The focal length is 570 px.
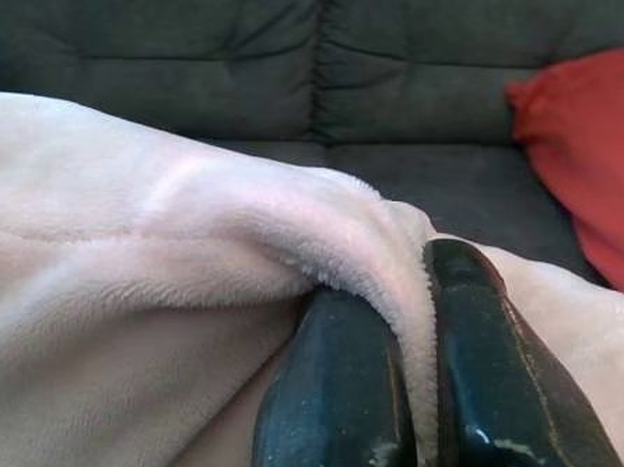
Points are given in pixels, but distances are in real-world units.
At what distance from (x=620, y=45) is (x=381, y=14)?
393mm

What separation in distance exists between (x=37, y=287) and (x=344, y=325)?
0.050 meters

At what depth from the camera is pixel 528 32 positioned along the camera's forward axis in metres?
0.912

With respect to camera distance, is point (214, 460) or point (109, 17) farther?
point (109, 17)

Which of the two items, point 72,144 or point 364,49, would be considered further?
point 364,49

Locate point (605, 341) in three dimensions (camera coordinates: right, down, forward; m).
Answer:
(0.047, 0.018, 0.091)

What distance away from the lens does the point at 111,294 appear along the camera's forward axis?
0.265 ft

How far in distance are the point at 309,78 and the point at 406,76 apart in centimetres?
15.6

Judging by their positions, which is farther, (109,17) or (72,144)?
(109,17)

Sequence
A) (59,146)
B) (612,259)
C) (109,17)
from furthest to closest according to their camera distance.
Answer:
1. (109,17)
2. (612,259)
3. (59,146)

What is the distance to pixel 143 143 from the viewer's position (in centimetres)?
10.7

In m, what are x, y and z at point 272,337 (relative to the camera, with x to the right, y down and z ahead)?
(-0.006, 0.015, 0.083)

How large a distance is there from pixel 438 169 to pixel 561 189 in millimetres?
175

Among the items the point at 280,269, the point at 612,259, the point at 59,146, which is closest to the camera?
the point at 280,269

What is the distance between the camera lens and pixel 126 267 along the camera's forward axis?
0.266 feet

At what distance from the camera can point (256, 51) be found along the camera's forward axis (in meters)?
0.901

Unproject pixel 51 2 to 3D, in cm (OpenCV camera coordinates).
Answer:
(-39.3, -34.8, 85.1)

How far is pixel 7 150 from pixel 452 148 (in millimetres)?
874

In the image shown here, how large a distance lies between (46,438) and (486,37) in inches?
37.34

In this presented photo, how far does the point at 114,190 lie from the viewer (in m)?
0.094

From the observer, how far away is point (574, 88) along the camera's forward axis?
87.8cm

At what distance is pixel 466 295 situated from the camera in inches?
2.78

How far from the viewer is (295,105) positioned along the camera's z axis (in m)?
0.938
